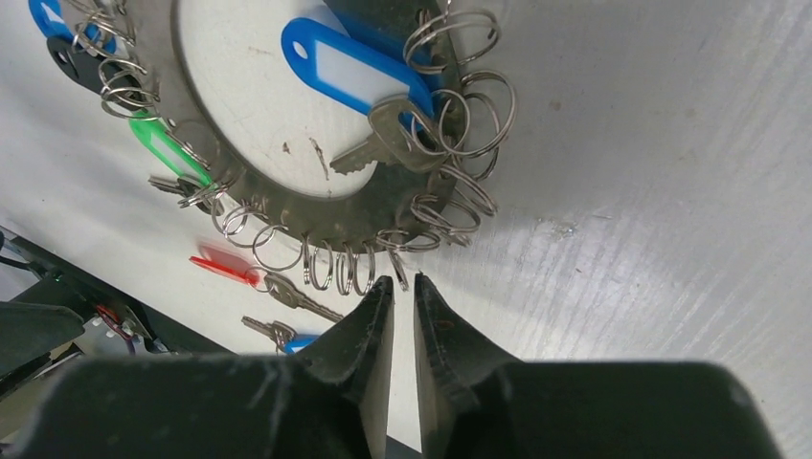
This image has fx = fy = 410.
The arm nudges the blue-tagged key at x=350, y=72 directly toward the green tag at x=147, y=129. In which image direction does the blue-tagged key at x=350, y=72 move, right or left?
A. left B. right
A.

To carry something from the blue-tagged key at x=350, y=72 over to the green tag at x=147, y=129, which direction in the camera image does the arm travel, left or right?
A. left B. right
A.

